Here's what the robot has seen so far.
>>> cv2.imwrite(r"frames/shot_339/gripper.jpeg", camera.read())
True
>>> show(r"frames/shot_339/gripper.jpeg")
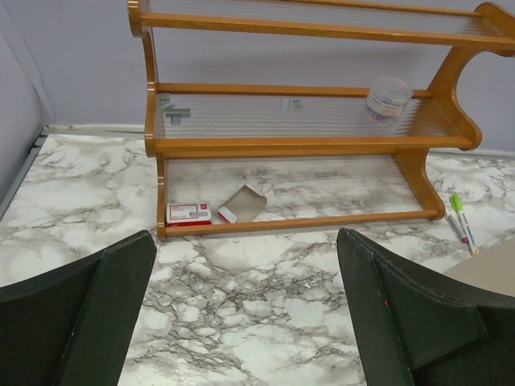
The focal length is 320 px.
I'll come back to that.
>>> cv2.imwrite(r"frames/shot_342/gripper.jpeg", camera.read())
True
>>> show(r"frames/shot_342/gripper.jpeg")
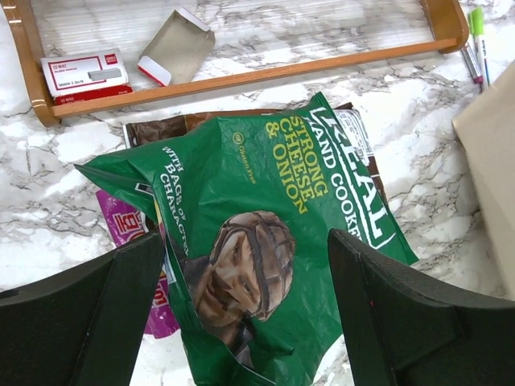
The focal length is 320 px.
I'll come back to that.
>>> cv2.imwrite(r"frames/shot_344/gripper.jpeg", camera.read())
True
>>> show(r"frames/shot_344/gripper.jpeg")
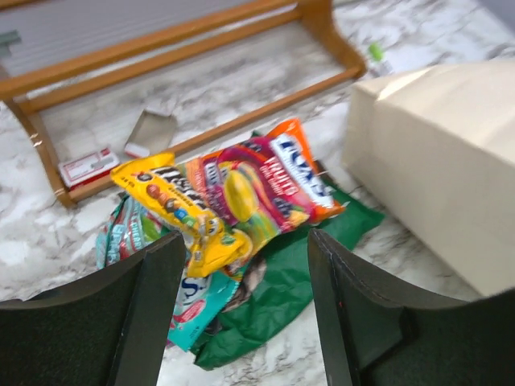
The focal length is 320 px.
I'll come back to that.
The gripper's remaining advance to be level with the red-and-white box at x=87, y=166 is 21 cm.
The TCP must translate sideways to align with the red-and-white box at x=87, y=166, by 21 cm to the left.
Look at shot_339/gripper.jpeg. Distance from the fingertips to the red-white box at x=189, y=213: 36 cm.
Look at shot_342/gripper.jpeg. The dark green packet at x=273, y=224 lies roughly 8 cm from the fingertips.
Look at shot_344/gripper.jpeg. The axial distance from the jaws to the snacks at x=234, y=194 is 11 cm.
